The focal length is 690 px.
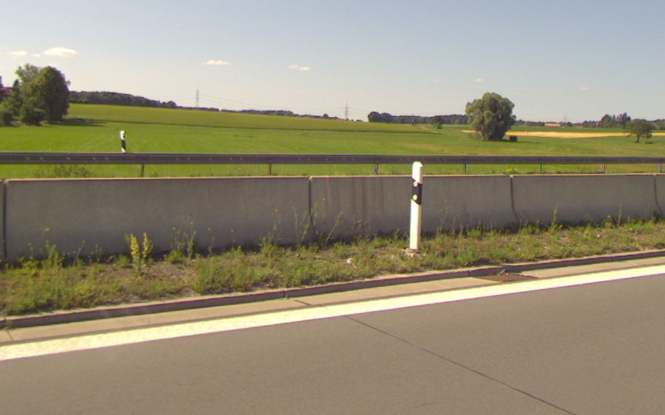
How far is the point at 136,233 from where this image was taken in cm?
734

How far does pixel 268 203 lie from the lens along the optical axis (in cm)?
828

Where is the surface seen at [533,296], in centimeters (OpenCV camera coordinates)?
(189, 80, 669)

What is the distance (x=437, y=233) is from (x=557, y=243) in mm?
1666

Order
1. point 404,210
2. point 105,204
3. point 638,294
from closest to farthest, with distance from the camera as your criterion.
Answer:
point 638,294, point 105,204, point 404,210

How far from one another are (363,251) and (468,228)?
2.13 m

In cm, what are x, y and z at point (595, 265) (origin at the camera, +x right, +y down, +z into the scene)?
(305, 64, 821)

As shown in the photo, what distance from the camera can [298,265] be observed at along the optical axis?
23.6ft

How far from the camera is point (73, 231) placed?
7045mm

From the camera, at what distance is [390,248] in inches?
326

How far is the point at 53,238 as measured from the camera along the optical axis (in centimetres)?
693

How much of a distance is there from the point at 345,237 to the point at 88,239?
295cm

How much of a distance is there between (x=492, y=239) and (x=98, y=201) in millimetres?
4966

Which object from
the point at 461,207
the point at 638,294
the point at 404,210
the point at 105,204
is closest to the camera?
the point at 638,294

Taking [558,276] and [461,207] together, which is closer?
[558,276]

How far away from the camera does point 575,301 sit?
652cm

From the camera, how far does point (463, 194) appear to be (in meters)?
10.0

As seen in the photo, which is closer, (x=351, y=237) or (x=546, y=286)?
(x=546, y=286)

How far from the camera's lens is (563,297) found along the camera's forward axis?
6.59 meters

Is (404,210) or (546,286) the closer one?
(546,286)

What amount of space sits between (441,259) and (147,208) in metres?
3.38

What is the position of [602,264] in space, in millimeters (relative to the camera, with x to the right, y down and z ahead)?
(3180, 628, 8341)

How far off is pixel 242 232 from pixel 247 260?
0.84 meters
